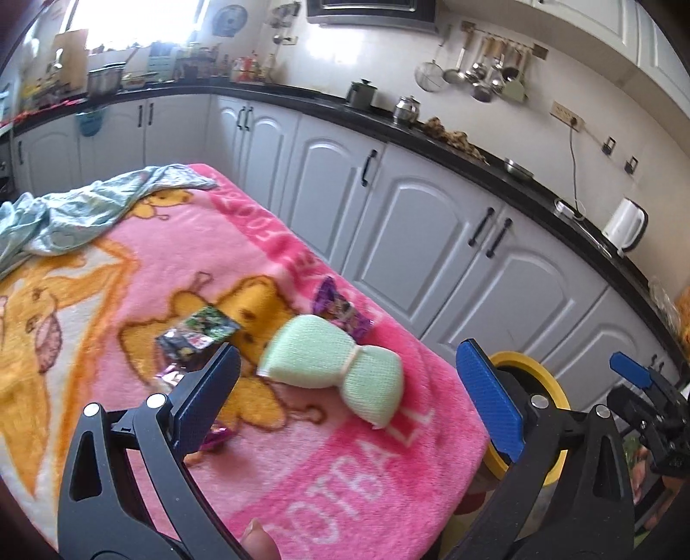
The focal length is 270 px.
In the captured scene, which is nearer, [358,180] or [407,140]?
[407,140]

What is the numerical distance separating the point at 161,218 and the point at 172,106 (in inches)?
50.79

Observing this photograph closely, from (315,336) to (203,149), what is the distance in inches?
66.35

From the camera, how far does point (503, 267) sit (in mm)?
663

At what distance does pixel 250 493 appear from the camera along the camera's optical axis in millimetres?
141

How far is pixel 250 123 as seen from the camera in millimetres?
1087

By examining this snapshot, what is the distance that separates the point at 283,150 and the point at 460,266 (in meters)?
0.830

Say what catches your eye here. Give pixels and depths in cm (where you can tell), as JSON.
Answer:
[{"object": "dark silver-green wrapper", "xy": [196, 336], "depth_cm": 22.2}, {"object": "pale green sponge", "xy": [332, 366], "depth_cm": 22.4}, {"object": "bin", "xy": [556, 396]}, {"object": "purple wrapper", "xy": [341, 310], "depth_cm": 27.9}, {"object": "light blue cloth", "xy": [78, 216]}, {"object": "pink blanket", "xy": [142, 267], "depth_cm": 27.5}]

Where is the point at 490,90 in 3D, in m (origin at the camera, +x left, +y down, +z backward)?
(-0.667, -0.847, -0.867)

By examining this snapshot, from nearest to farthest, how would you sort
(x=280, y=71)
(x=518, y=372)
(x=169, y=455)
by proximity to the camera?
(x=169, y=455)
(x=518, y=372)
(x=280, y=71)

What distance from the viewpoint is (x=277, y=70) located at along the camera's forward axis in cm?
151.9

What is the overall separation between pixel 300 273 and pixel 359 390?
0.622ft

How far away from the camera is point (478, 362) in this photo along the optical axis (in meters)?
0.092

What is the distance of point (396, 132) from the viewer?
27.71 inches

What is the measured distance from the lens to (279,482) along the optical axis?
157 millimetres

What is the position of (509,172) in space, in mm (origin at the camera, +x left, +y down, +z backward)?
(-667, -411, -873)

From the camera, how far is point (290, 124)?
94.4 cm

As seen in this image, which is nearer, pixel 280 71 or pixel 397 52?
pixel 397 52
